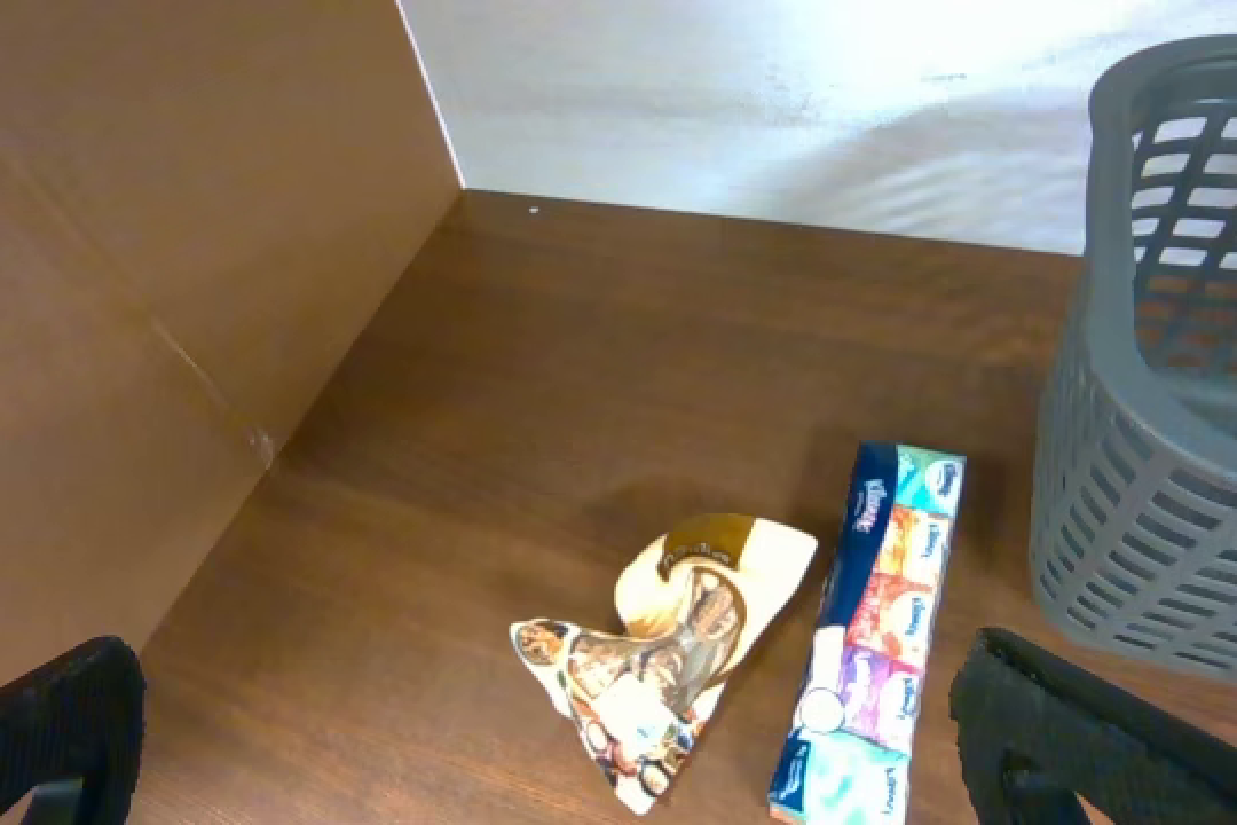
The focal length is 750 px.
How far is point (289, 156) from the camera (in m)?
0.663
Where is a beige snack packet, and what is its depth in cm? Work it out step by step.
Location: (706, 585)
Edges: (573, 722), (812, 552)
Apparent size = sqrt((812 - 573)^2 + (722 - 552)^2) = 293 px
Real size: about 19.9 cm
Depth = focal length * real size / apparent size = 750 * 19.9 / 293 = 50.9 cm
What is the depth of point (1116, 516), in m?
0.356
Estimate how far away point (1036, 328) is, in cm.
65.0
